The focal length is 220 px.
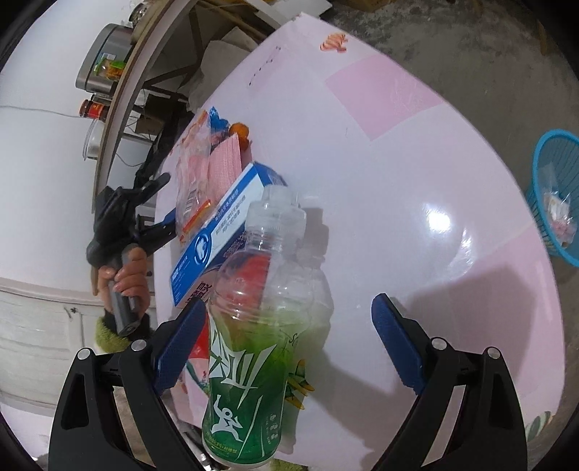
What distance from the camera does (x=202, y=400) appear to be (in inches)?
10.36

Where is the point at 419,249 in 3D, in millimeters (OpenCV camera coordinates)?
(77, 6, 113)

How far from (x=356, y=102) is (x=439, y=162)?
89 mm

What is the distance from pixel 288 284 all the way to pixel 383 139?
4.69 inches

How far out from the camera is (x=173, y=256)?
0.382m

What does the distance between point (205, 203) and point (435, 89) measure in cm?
22.5

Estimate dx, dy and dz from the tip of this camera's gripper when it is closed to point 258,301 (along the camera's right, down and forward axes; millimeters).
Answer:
(-18, -2, -7)

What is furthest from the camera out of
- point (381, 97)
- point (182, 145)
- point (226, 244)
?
point (182, 145)

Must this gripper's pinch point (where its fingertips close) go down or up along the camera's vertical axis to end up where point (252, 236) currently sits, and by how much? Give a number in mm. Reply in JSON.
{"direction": "up", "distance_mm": 38}

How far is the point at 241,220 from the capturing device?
176mm

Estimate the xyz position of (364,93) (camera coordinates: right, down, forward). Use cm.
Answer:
(6.4, -12.3, 14.9)

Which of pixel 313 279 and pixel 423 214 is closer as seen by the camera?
pixel 423 214

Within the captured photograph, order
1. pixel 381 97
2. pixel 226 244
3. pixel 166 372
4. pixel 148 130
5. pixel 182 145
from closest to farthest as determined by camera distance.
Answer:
1. pixel 166 372
2. pixel 381 97
3. pixel 226 244
4. pixel 182 145
5. pixel 148 130

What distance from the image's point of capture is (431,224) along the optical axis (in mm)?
110

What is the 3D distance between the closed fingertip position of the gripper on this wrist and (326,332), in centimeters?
4.4

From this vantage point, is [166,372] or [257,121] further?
[257,121]

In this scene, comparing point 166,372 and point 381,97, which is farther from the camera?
point 381,97

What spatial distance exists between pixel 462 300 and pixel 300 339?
0.119 m

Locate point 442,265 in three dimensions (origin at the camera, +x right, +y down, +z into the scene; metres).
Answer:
(0.087, 0.014, 0.102)

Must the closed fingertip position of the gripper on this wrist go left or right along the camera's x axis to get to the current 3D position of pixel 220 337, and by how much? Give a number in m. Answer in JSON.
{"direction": "left", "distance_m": 0.042}

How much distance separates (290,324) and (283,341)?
11mm

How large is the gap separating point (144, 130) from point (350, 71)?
1678mm

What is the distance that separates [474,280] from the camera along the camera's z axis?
0.087 metres

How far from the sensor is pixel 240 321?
0.388 feet

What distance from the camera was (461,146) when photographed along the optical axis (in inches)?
3.86

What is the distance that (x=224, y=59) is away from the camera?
2.744 ft

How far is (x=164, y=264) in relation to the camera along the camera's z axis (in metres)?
0.421
